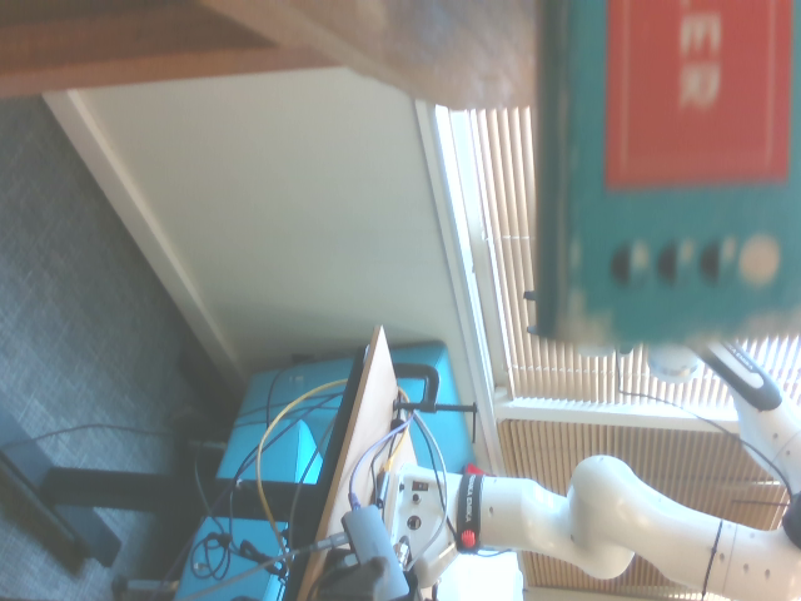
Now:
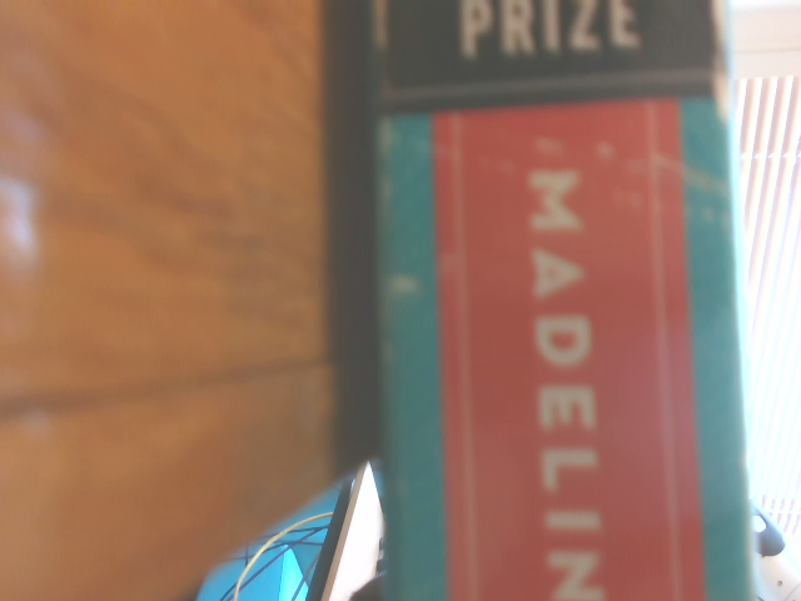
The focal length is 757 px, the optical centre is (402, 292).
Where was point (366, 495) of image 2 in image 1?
[380, 357]
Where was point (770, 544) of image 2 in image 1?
[767, 397]
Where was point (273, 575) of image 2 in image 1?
[291, 444]
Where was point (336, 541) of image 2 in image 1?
[353, 397]
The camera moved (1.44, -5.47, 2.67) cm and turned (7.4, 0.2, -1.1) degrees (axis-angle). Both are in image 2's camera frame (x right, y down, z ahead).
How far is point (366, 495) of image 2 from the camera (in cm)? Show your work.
Match in image 1: (380, 357)
Lens distortion: small
With the camera's turn undone = (380, 357) rotated by (-7.4, -0.2, 1.1) degrees = (375, 457)
Parallax in y = 457 - 495 = -38 px
Pixels from centre = 457 - 292 = 165 px
Depth = (focal length * move down - pixels from centre * move ahead) / parallax = (757 * (-5.47) - 165 * 2.67) / (-38) = (-4140.79 - 440.55) / (-38) = -4581.34 / (-38) = 120.6 cm
